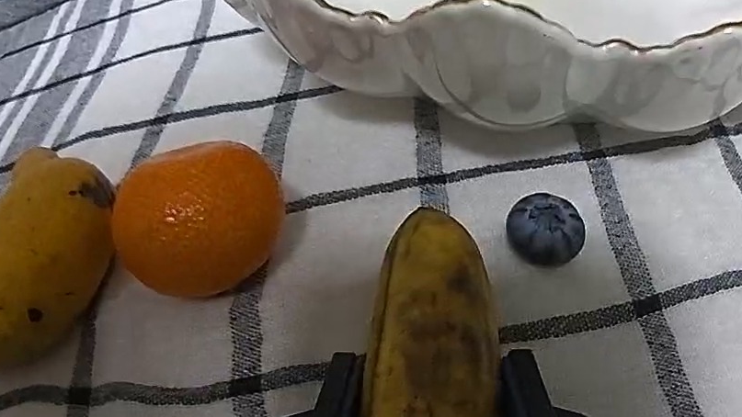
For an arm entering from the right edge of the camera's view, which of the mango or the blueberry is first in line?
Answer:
The blueberry.
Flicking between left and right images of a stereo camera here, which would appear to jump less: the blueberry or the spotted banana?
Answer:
The blueberry.
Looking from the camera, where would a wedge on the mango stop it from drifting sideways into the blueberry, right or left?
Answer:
Right.
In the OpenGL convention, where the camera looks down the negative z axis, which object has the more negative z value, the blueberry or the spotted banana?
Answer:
The blueberry.
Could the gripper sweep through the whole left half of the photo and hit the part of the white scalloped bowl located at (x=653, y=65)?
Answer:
No.
